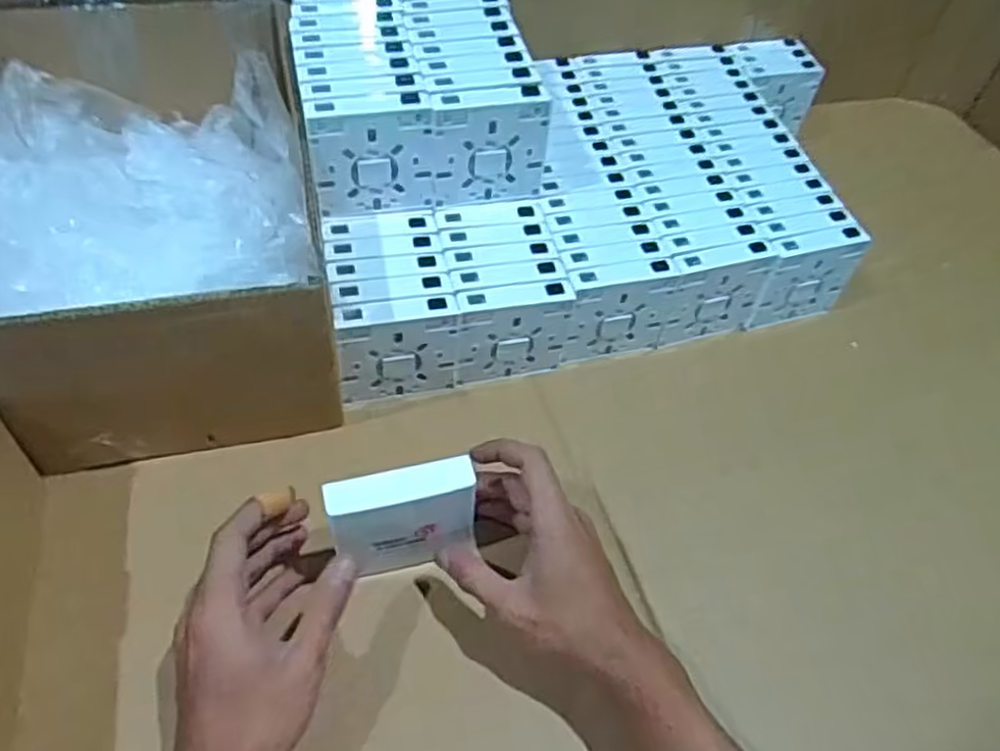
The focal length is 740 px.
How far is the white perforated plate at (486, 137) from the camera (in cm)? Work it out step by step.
Opposite edges: (492, 89), (492, 200)
True size ≈ 8.3 cm
Size in the image = 200 - 89 = 111 px
Distance = focal length * true size / size in the image = 740 * 8.3 / 111 = 55.3 cm
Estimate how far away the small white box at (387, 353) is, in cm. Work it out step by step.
Opposite edges: (337, 354), (457, 355)
True size ≈ 8.7 cm
Size in the image = sqrt((457 - 337)^2 + (355 - 354)^2) = 120 px
Distance = focal length * true size / size in the image = 740 * 8.7 / 120 = 53.6 cm
